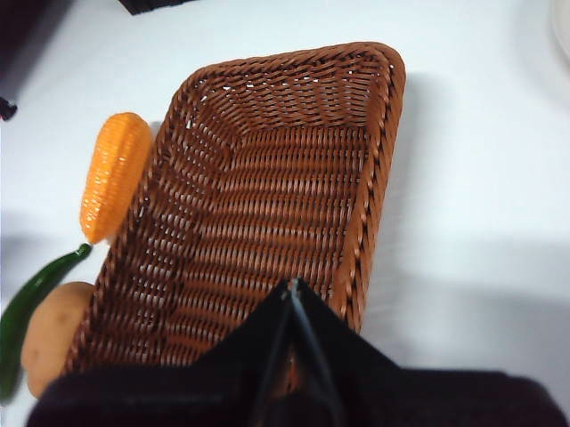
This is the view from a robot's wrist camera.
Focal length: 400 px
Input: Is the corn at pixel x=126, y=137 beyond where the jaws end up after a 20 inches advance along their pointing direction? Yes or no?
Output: No.
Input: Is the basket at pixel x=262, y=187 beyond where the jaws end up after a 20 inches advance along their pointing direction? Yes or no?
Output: No.
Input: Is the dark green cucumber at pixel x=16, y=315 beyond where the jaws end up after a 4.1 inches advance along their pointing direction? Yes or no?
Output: Yes.
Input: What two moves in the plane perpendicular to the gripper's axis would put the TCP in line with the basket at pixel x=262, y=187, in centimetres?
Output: Left by 2.5 centimetres, down by 2.9 centimetres.
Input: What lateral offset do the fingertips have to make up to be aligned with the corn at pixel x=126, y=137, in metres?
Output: Left by 0.154 metres.
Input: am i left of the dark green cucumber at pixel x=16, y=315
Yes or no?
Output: No.
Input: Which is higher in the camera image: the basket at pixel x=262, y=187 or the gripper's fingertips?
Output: The basket at pixel x=262, y=187.
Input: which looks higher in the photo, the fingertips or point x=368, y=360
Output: The fingertips.
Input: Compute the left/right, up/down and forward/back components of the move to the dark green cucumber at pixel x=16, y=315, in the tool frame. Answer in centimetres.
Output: Left by 25.6 centimetres, down by 15.3 centimetres, forward by 21.0 centimetres.
